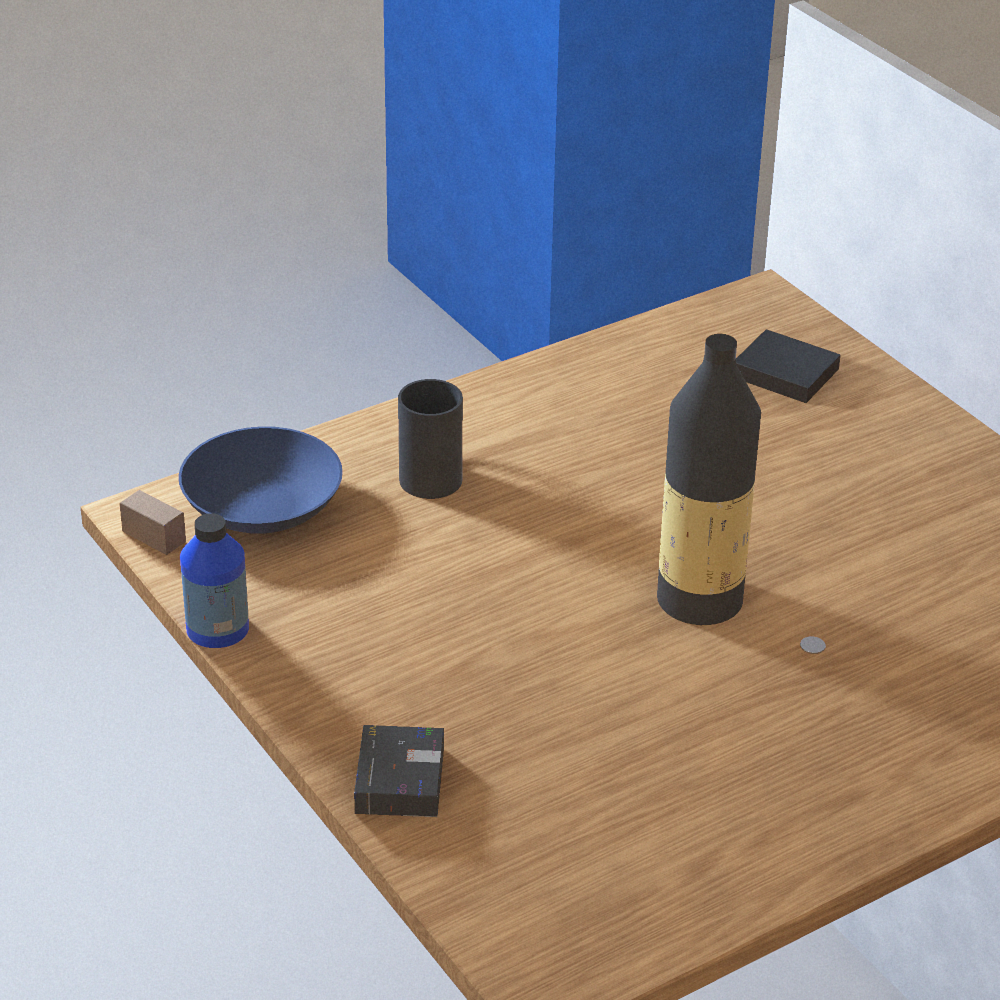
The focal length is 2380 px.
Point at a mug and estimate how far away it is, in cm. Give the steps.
Pixel: (430, 438)
Edges: (430, 379), (430, 498)
Size in pixels = 498 − 379 = 119 px
True size ≈ 12.8 cm
Distance = focal length × true size ÷ size in pixels = 2380 × 12.8 ÷ 119 = 256.0 cm
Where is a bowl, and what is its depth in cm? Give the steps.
Pixel: (261, 478)
Edges: (181, 488), (342, 470)
Size in pixels = √((342 − 181)² + (488 − 470)²) = 162 px
True size ≈ 17.1 cm
Distance = focal length × true size ÷ size in pixels = 2380 × 17.1 ÷ 162 = 251.2 cm
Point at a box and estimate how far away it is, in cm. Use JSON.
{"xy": [787, 365], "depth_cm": 273.4}
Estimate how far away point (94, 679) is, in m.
3.720
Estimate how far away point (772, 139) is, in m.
5.161
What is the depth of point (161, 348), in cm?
447.2
